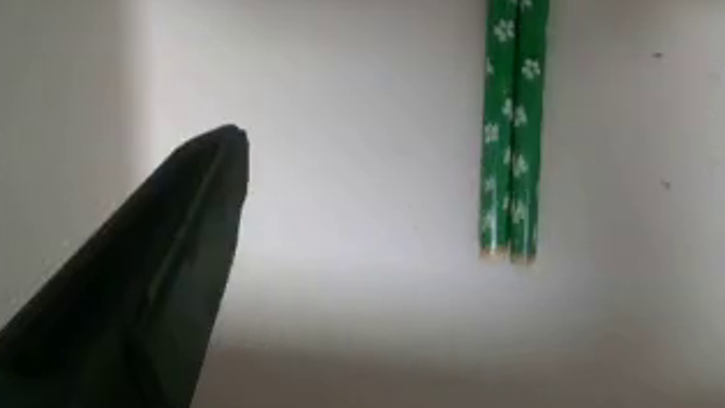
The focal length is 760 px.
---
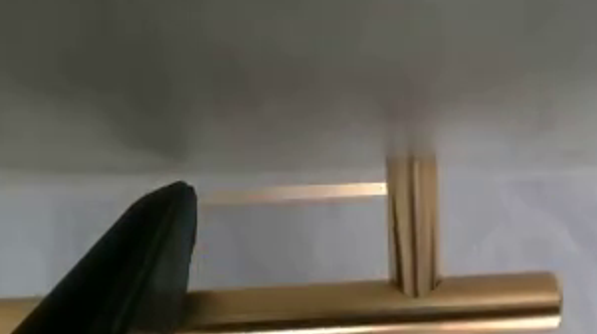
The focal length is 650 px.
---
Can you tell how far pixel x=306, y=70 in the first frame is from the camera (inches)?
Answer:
The distance between the camera and pixel x=306, y=70 in the first frame comes out to 7.8 in.
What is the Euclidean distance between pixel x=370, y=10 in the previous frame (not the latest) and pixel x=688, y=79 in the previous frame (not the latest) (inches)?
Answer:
Going straight from pixel x=370, y=10 in the previous frame (not the latest) to pixel x=688, y=79 in the previous frame (not the latest) covers 3.2 in.
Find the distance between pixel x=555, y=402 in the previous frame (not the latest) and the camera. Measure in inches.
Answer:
The estimated depth of pixel x=555, y=402 in the previous frame (not the latest) from the camera is 9.0 in.
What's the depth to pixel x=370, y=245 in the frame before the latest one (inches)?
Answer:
In camera coordinates, pixel x=370, y=245 in the frame before the latest one has a depth of 8.5 in.
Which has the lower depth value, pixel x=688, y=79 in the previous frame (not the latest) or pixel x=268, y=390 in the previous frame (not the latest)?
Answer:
Looking at pixel x=688, y=79 in the previous frame (not the latest) and pixel x=268, y=390 in the previous frame (not the latest), the camera sits closer to pixel x=688, y=79 in the previous frame (not the latest).
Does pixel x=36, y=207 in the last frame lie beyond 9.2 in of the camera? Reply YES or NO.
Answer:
YES
